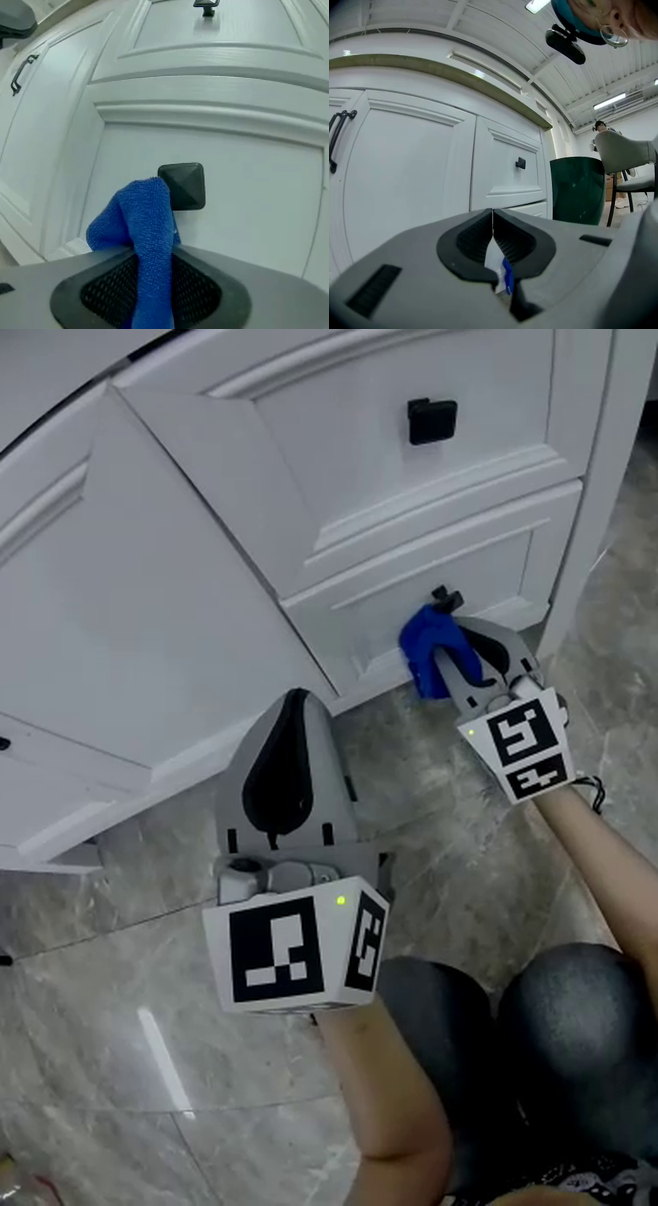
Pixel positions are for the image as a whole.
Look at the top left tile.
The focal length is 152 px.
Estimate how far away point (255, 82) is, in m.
0.102
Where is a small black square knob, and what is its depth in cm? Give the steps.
Pixel: (183, 185)
Endpoints: (179, 163), (183, 210)
Size in pixels = √((183 − 179)² + (210 − 163)²) = 47 px
Physical size ≈ 3.0 cm
Depth = focal length × physical size / size in pixels = 152 × 3.0 / 47 = 9.7 cm
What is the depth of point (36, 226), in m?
0.157
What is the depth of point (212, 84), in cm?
11.4
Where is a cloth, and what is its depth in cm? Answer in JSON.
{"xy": [141, 242], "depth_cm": 8.7}
